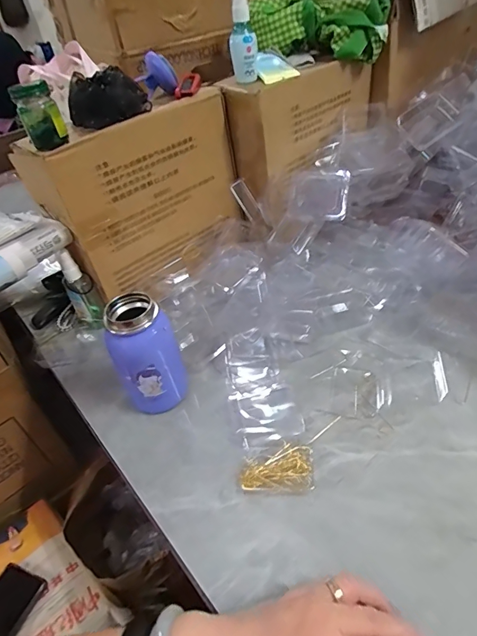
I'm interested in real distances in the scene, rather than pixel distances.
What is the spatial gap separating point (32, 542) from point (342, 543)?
57.2 cm

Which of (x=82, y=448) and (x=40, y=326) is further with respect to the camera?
(x=82, y=448)

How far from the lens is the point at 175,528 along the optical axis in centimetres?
40.2

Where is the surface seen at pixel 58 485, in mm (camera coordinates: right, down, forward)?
(-346, 322, 804)

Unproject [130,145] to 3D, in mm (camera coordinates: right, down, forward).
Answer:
(-143, -229, 541)

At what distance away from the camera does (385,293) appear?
23.93 inches

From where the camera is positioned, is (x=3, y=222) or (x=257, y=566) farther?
(x=3, y=222)

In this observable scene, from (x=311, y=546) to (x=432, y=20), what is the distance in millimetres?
793

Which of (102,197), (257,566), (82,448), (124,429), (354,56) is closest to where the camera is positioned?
(257,566)

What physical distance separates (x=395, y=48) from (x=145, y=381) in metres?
0.681

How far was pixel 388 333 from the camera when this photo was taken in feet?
1.825

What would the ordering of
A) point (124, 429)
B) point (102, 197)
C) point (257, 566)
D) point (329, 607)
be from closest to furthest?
point (329, 607) → point (257, 566) → point (124, 429) → point (102, 197)

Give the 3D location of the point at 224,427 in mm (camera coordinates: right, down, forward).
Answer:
(-15, 128, 481)

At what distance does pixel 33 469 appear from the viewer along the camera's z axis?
0.753m

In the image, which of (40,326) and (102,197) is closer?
(102,197)

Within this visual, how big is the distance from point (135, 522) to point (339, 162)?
761 millimetres

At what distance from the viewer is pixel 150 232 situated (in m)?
0.622

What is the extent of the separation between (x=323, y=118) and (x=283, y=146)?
0.102 meters

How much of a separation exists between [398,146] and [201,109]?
0.320m

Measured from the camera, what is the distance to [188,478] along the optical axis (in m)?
0.438

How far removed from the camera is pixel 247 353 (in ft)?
1.784

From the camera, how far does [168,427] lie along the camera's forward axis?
0.493 metres

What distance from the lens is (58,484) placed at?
0.803 metres
